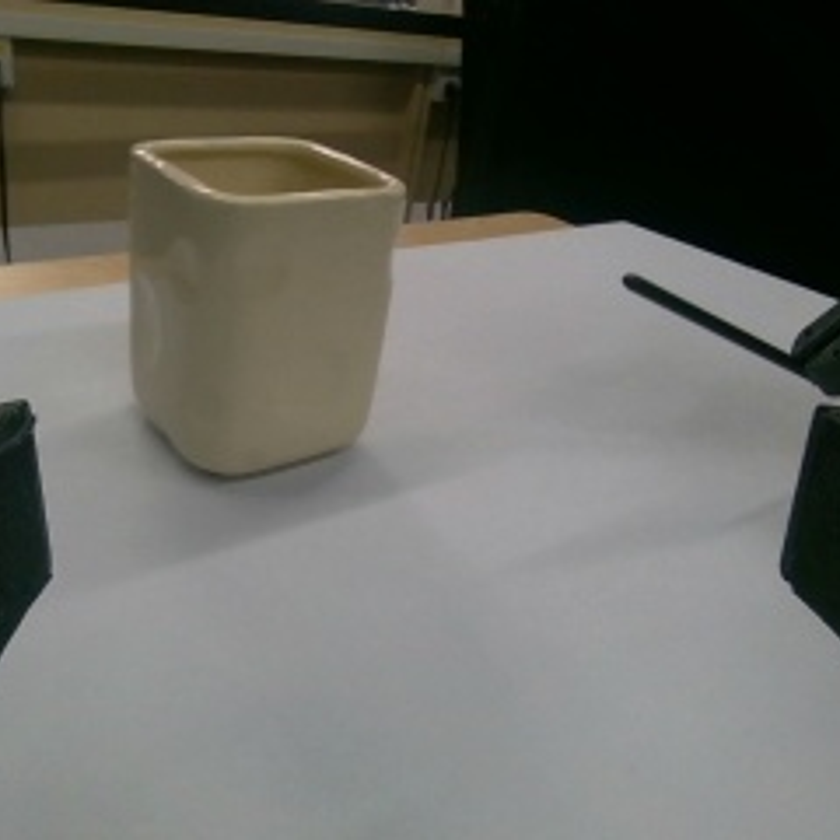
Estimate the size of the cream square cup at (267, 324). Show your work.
Physical size ≈ 13.3 cm
Edge pixels: (267, 138), (267, 470)
Size in the image = 470 − 138 = 332 px
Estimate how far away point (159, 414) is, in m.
0.295
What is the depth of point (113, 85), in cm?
152.7
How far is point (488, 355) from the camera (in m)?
0.418
